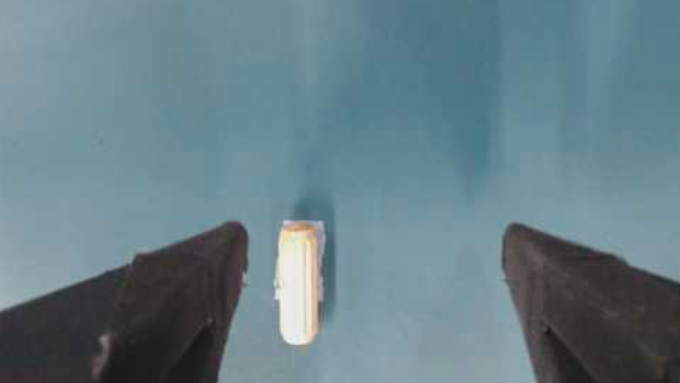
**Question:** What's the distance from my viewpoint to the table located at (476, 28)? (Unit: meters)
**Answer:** 0.167

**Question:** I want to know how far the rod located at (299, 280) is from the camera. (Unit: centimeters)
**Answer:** 17.2

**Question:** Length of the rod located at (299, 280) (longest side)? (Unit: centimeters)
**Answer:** 2.4

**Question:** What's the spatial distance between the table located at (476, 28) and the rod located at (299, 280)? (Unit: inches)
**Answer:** 2.2

